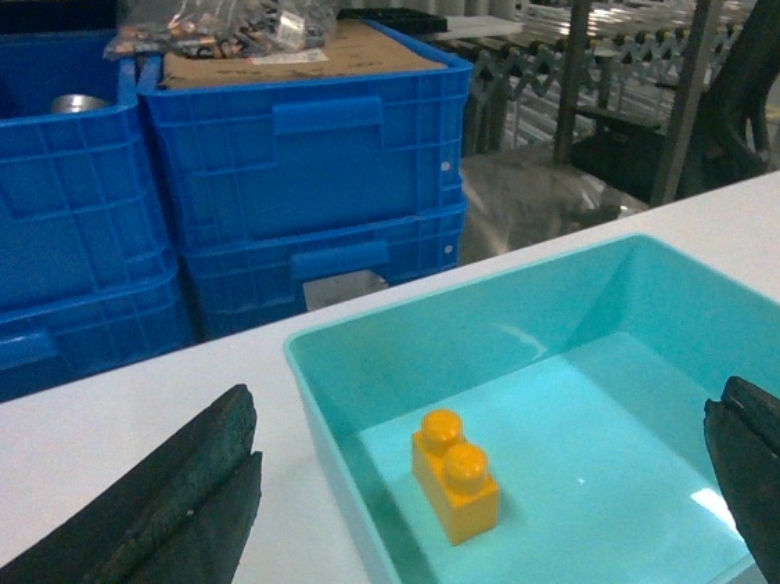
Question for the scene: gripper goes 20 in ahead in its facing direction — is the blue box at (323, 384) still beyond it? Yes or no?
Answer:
no
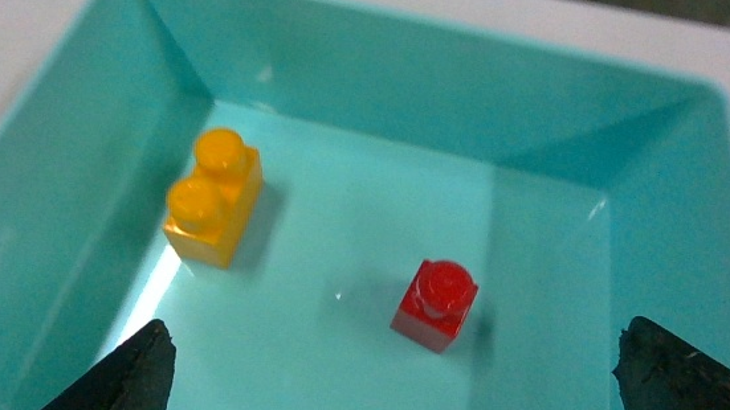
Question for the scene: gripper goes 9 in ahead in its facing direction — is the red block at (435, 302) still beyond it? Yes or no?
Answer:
no
